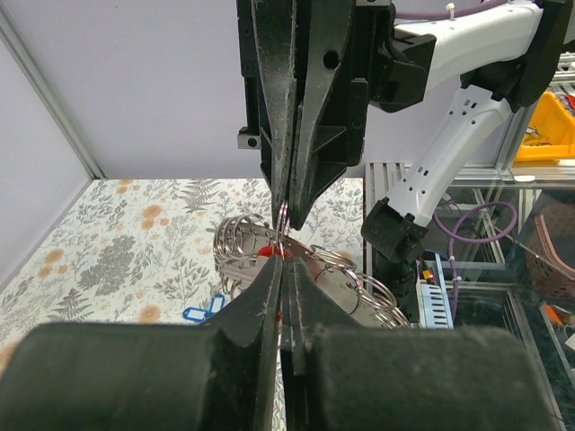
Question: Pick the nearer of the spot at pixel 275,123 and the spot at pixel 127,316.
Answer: spot at pixel 275,123

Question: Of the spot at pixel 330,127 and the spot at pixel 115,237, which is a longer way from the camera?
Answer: spot at pixel 115,237

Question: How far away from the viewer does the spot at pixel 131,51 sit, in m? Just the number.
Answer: 0.719

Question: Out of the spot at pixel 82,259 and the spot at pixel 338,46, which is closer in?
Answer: spot at pixel 338,46

